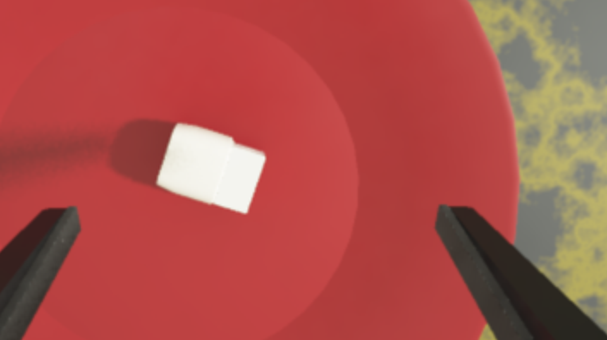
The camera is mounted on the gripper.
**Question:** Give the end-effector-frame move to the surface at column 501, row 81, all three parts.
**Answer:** right by 7.6 cm, up by 1.2 cm, forward by 5.4 cm

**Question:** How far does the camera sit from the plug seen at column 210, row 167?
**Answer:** 14.8 cm

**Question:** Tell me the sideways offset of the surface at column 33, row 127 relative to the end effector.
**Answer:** left by 7.5 cm

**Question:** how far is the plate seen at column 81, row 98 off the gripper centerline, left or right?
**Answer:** left by 5.9 cm

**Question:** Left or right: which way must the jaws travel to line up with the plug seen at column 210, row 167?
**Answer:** left

